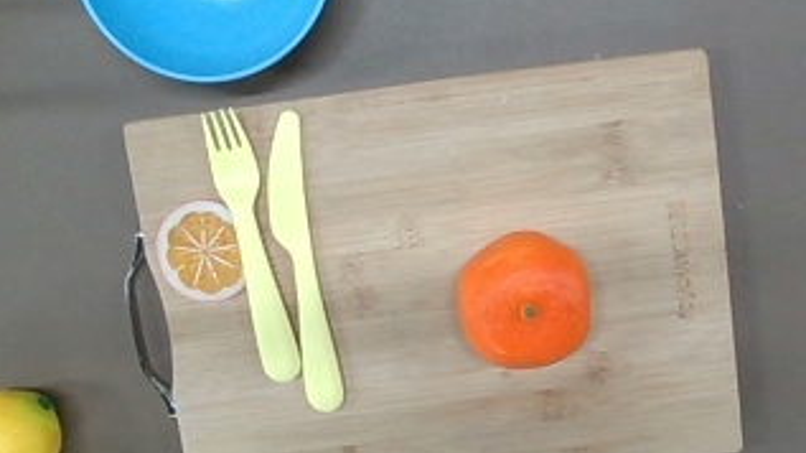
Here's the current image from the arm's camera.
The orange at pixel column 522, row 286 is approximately 0.069 m in width.
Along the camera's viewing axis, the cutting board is 0.552 m out.
